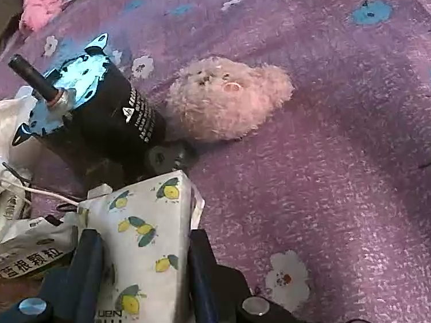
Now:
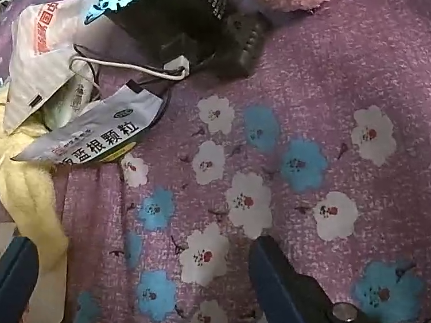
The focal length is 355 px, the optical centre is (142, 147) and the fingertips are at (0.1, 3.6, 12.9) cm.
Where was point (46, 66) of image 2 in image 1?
out of view
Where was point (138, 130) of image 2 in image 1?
[62, 254]
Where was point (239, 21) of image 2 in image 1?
[161, 153]
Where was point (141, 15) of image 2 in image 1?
[66, 141]
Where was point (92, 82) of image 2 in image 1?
[24, 192]
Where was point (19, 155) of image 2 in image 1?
out of view
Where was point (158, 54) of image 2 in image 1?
[83, 177]
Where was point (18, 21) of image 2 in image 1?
out of view
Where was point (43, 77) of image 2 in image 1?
out of view
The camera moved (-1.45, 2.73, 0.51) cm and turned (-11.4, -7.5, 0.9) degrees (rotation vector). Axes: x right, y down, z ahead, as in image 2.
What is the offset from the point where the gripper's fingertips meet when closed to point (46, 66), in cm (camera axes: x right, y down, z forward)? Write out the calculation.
In image 1: out of view, so can't triangulate
Estimated depth: about 20.1 cm
Right of the camera: about -5.7 cm
Down from the camera: about -4.8 cm
Offset = (right, down, depth) - fingertips = (-5.7, -4.8, 20.1) - (0.1, 3.6, 12.9) = (-5.8, -8.4, 7.2) cm
Between the fingers? no
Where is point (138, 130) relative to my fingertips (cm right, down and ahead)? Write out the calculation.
In image 1: (62, 254)
Lens distortion: too large to triangulate
Estimated depth: about 17.1 cm
Right of the camera = (x - centre x) * depth / focal length = (138 - 142) * 17.1 / 355 = -0.2 cm
Down from the camera = (y - centre y) * depth / focal length = (130 - 147) * 17.1 / 355 = -0.8 cm
Offset = (right, down, depth) - fingertips = (-0.2, -0.8, 17.1) - (0.1, 3.6, 12.9) = (-0.3, -4.4, 4.2) cm
Between the fingers? no
